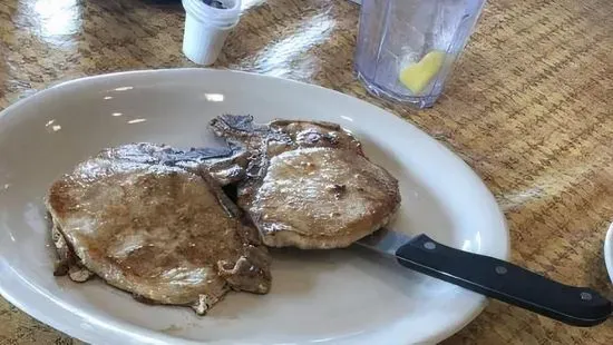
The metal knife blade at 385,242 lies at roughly 81.9 centimeters from the camera.
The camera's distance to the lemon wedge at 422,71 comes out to 102.2 centimeters.
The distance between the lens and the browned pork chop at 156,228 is 78.0 centimeters.
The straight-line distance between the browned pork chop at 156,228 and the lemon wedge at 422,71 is 32.5 centimeters.
